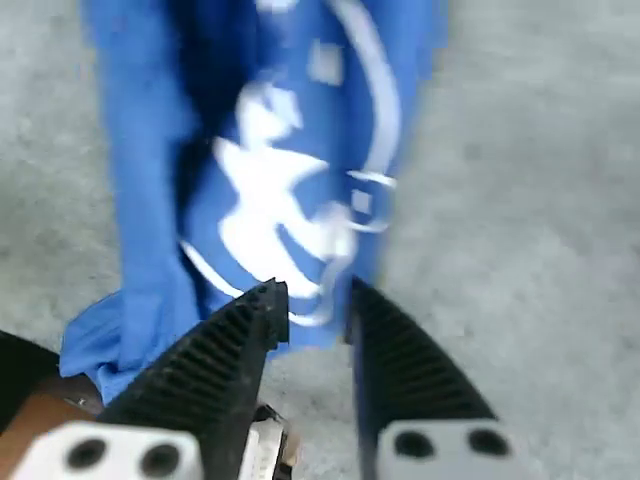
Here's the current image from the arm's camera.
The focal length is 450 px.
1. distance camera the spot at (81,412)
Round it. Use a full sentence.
The range from the camera to the spot at (81,412) is 27 centimeters.
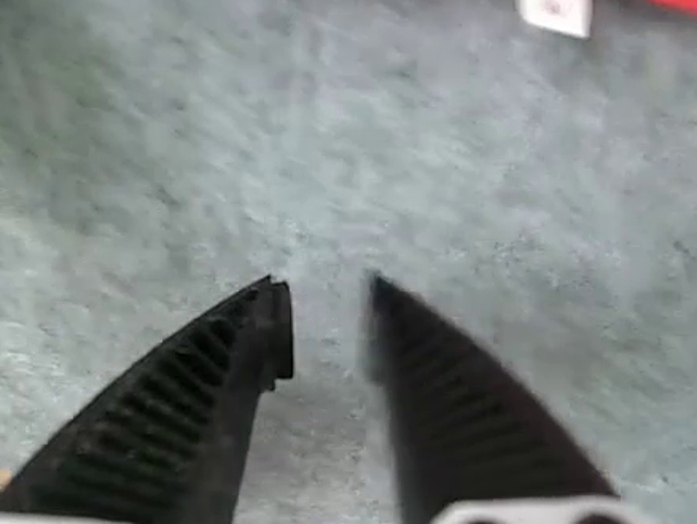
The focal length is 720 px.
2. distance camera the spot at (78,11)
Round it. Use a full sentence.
The range from the camera to the spot at (78,11) is 18 centimeters.
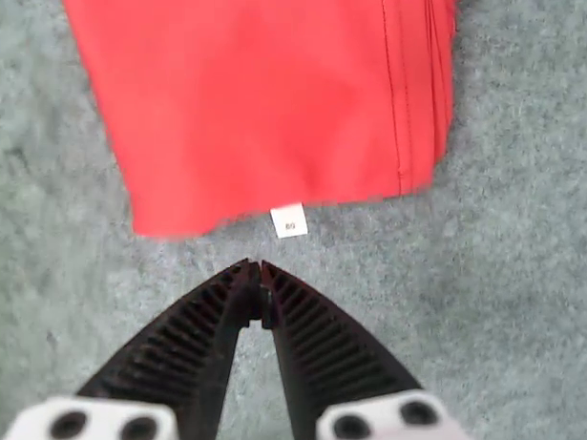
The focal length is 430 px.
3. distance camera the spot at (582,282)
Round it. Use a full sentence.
The range from the camera to the spot at (582,282) is 25 centimeters.
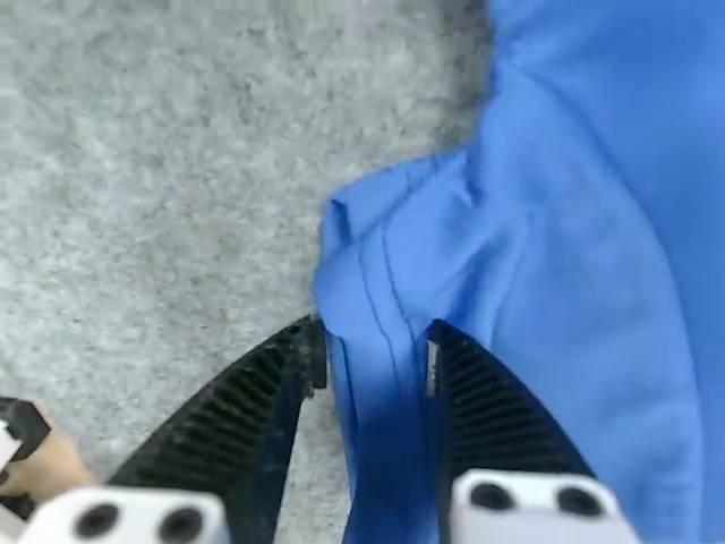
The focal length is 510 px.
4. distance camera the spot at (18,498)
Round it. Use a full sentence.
The range from the camera to the spot at (18,498) is 16 centimeters.
